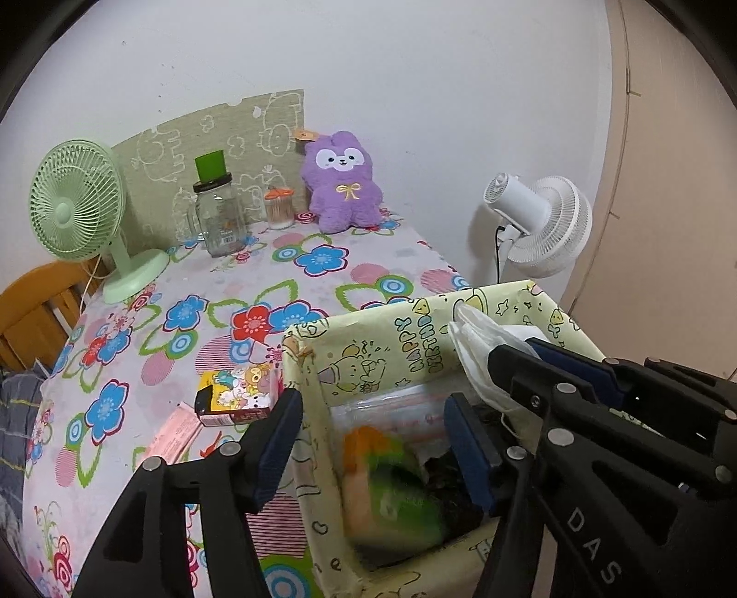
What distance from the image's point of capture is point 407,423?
0.204 m

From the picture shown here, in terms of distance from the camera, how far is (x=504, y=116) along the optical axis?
548mm

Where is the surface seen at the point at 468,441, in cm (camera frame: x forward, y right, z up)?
(8.4, 3.2, -3.9)

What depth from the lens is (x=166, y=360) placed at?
0.892ft

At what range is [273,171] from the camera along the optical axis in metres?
0.509

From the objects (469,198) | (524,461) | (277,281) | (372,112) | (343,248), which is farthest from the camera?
(469,198)

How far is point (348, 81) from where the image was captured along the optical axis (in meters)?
0.424

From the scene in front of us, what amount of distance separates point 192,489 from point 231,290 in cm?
35.9

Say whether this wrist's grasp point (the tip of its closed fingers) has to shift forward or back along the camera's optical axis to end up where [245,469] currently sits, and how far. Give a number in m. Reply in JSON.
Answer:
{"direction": "back", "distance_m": 0.063}

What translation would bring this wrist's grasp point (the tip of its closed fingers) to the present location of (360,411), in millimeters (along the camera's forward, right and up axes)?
(82, -8, -34)

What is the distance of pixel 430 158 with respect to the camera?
1.944 ft

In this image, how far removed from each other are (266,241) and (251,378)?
32.9cm

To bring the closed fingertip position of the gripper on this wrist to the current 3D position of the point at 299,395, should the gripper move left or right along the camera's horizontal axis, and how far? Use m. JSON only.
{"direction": "left", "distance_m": 0.029}

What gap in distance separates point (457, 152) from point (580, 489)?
74.5 centimetres

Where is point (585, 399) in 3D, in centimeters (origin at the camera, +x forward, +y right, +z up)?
(7.2, 7.1, -2.6)

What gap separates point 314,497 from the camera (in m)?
0.096

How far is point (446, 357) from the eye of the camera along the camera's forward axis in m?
0.215

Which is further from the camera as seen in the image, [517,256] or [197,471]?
[517,256]

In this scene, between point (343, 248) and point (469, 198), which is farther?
point (469, 198)

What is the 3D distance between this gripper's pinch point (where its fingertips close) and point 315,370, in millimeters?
64

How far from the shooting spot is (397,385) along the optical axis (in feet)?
0.715

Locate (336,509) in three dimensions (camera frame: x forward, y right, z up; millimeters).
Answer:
(109, -16, -87)

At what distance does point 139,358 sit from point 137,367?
0.056 feet

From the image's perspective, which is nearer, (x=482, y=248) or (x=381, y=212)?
(x=381, y=212)

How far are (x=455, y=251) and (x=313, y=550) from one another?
829 millimetres

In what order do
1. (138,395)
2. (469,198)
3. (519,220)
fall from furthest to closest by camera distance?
(469,198), (519,220), (138,395)

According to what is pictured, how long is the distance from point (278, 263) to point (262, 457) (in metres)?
0.385
